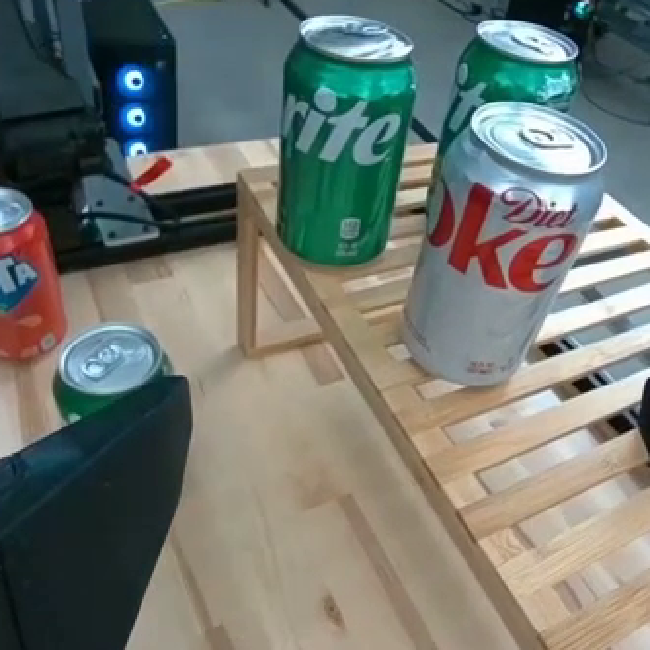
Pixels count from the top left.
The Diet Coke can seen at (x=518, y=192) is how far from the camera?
The camera is 23.2cm from the Diet Coke can seen at (x=518, y=192).
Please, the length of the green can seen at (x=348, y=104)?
I'd say 12.6cm.
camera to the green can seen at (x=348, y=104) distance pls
I'd estimate 28.1cm.
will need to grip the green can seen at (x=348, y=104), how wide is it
It measures about 6.0cm.
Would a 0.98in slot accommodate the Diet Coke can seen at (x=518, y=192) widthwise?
no
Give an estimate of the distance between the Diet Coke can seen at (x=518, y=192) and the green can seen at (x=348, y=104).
~9.3cm
